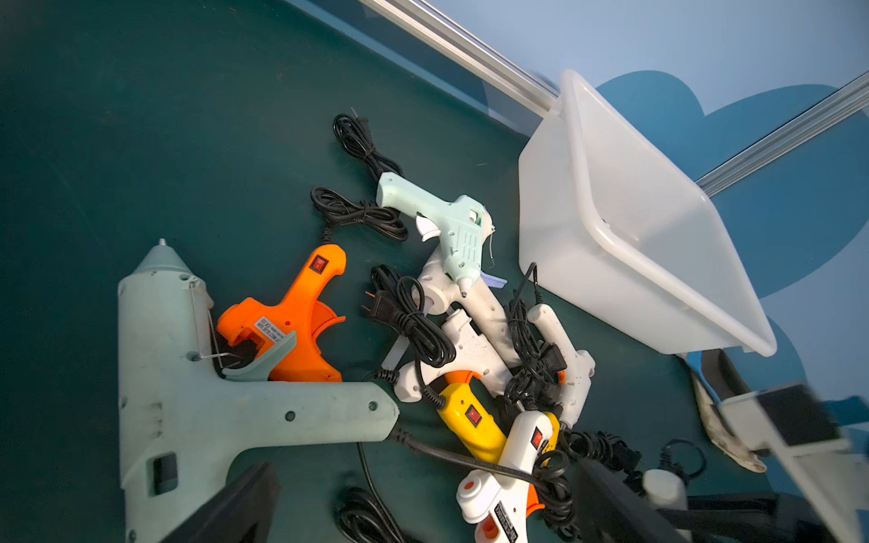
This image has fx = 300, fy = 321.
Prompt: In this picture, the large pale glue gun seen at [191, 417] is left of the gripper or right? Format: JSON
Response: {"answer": "left"}

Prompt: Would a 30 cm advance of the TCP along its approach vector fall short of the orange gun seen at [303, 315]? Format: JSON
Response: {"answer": false}

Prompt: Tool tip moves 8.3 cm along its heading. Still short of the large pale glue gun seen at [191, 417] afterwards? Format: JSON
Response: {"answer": false}

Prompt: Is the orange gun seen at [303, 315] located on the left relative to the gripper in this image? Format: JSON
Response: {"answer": true}

